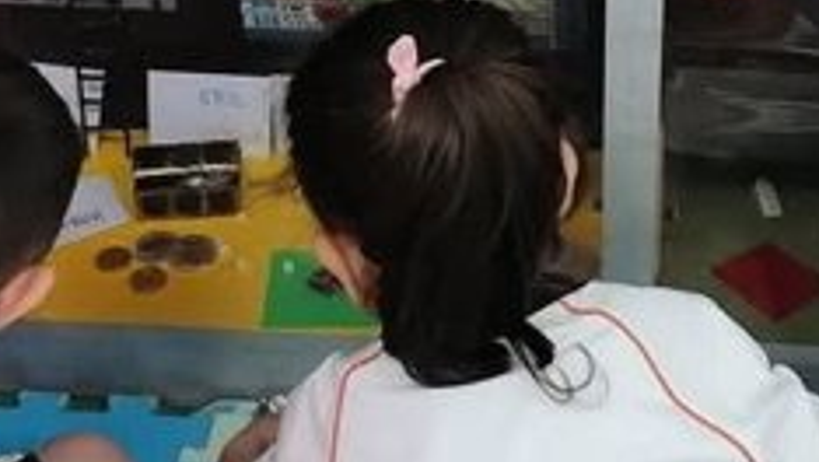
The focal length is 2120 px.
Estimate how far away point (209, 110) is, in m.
2.004
